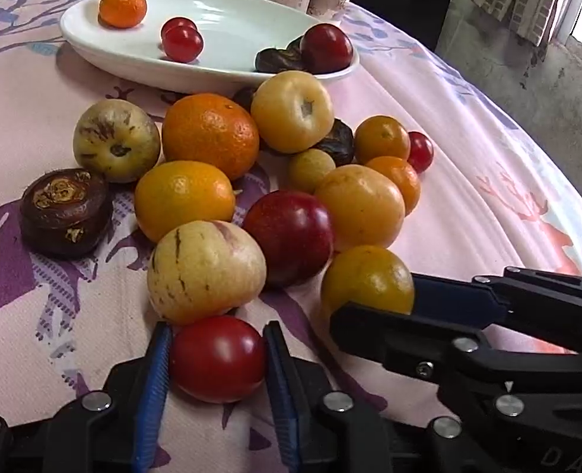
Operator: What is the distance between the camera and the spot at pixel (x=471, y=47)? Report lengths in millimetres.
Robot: About 1375 mm
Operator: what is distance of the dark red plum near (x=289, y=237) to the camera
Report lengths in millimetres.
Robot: About 134 mm
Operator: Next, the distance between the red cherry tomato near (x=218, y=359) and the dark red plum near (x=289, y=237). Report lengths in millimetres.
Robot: About 52 mm
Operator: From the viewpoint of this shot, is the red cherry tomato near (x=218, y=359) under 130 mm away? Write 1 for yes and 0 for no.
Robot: 1
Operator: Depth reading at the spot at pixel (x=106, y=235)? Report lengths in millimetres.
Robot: About 143 mm
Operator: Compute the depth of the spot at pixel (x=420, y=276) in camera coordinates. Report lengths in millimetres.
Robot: About 149 mm
